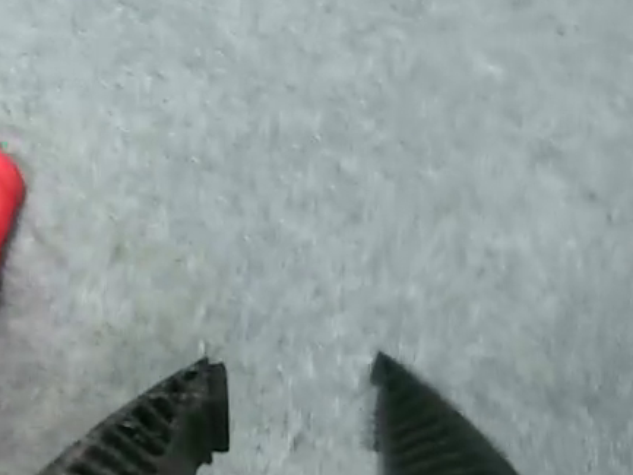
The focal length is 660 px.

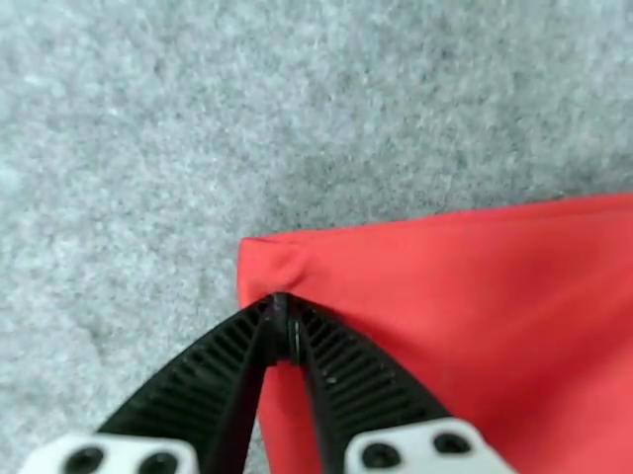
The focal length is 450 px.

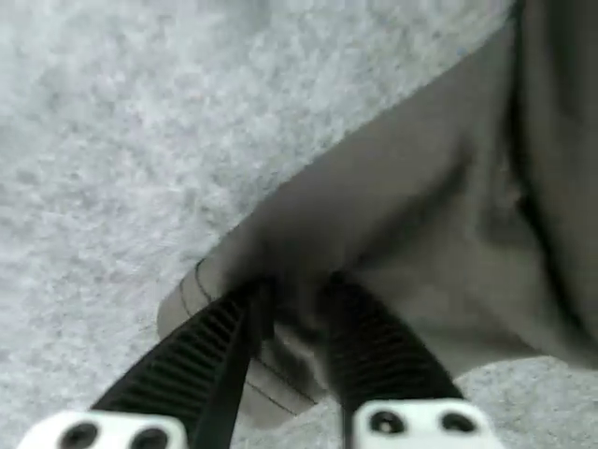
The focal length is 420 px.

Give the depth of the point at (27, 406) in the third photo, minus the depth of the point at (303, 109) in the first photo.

-18.8 cm

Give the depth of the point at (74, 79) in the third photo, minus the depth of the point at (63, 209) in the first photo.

-21.6 cm

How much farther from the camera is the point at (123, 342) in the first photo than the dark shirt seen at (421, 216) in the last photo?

18.6 cm

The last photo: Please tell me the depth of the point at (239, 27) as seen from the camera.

Around 8.4 cm

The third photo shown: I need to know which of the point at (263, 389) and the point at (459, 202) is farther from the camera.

The point at (263, 389)

